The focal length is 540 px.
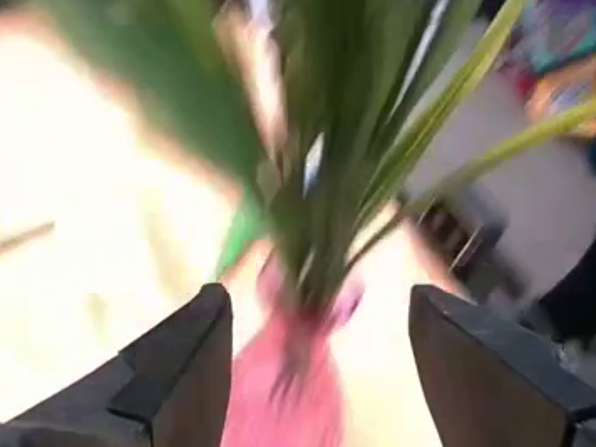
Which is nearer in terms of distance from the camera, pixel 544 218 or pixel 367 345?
pixel 367 345

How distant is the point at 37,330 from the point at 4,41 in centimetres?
34.2

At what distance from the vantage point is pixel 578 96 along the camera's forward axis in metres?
1.93

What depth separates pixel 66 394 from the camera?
64 millimetres

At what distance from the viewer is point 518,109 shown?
207.3 cm

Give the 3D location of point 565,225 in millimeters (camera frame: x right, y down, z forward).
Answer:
(807, 6, 1677)

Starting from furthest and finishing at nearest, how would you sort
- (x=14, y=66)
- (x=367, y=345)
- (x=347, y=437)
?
(x=14, y=66) > (x=367, y=345) > (x=347, y=437)

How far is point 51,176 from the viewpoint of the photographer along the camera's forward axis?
396 mm

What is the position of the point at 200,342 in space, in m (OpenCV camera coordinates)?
(-0.014, 0.017, 0.077)

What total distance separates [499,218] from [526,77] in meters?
2.01

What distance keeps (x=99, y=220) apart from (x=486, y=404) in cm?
34.0

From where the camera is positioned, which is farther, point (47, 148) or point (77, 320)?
point (47, 148)

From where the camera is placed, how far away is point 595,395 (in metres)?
0.06

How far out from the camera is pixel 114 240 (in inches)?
14.29

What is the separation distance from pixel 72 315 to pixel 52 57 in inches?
11.72

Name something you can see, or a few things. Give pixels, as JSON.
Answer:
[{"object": "vase", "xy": [278, 411]}]

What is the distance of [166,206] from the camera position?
0.39 m

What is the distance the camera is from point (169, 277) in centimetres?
34.9
